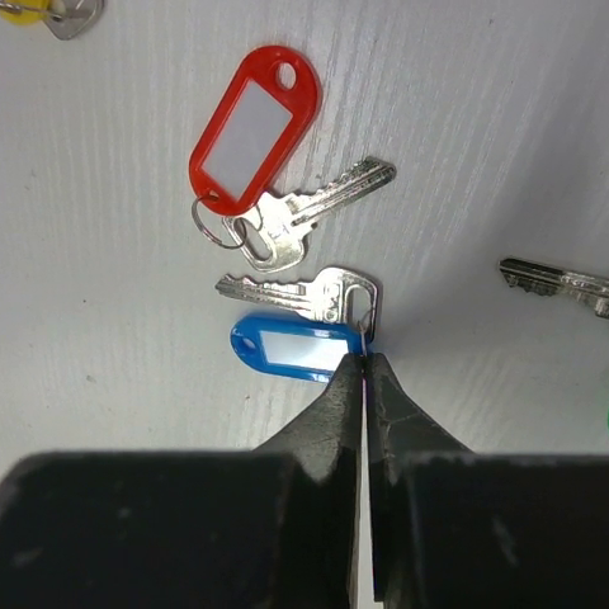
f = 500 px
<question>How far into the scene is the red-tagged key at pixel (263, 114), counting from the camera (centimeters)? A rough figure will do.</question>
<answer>Roughly 13 centimeters.</answer>
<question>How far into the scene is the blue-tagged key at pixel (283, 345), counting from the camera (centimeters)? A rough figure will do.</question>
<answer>Roughly 16 centimeters.</answer>
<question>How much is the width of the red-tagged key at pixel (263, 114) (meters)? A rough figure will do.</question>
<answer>I'd put it at 0.02 meters.</answer>
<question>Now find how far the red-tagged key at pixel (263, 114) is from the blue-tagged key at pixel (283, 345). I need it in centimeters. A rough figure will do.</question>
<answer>7 centimeters</answer>
